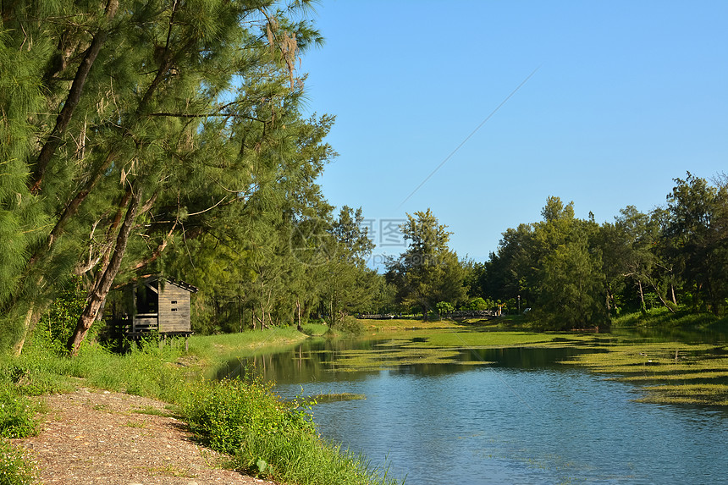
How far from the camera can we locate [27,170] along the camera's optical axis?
24.3 feet

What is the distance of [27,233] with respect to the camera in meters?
7.19

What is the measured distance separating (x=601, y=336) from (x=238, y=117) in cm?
4147

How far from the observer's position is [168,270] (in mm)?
24641

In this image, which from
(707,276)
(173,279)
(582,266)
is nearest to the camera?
(173,279)

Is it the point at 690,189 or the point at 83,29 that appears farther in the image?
the point at 690,189

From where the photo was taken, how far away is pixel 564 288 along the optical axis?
56781 millimetres

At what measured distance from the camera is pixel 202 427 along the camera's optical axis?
9.75m

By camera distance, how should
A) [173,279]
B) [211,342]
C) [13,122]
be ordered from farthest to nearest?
[211,342], [173,279], [13,122]

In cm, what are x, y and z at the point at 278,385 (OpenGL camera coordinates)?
(-291, -489, -2216)

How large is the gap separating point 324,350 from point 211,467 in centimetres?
3204

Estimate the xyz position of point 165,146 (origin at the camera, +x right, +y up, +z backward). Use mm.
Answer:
(-3296, 1602, -10758)

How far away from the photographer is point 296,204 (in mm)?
40312

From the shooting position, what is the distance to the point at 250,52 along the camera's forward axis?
33.6 ft

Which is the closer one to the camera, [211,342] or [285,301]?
[211,342]

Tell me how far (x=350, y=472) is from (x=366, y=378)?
15700mm

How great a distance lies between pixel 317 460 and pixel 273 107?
17.2 feet

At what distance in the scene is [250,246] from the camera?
21.1 metres

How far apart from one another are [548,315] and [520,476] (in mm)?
50331

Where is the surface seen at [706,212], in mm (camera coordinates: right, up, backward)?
(26311, 2342, -49781)

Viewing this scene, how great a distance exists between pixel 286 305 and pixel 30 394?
40.8 m

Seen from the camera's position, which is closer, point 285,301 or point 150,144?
point 150,144

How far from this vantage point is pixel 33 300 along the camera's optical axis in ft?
26.3
